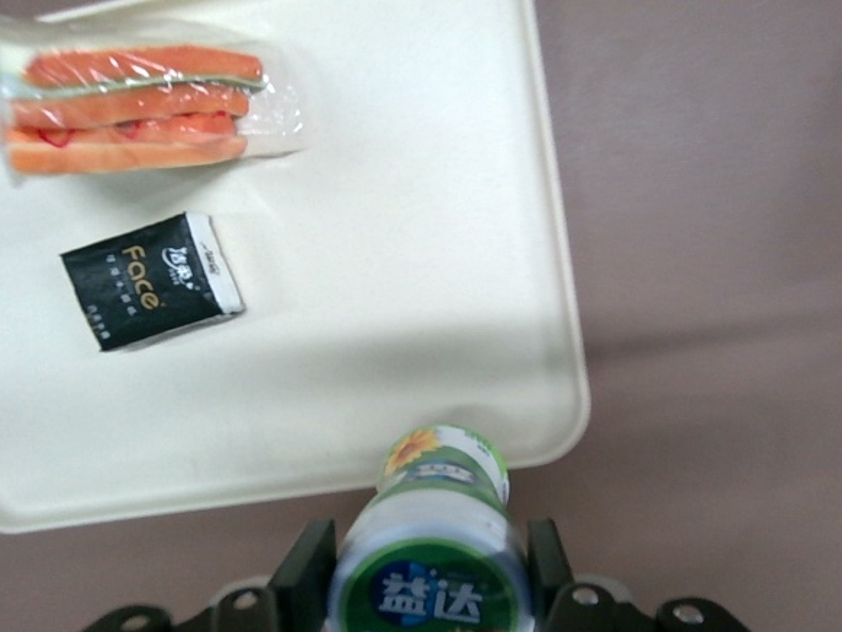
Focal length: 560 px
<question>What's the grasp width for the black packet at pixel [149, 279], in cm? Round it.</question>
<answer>5 centimetres.</answer>
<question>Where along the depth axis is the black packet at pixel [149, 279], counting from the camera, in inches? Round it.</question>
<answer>11 inches.</answer>
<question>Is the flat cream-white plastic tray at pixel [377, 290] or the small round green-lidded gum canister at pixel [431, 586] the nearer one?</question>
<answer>The small round green-lidded gum canister.</answer>
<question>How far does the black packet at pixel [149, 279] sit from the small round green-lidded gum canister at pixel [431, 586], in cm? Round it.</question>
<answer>23 centimetres.</answer>
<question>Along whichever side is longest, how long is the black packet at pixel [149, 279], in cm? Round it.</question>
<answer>7 centimetres.</answer>
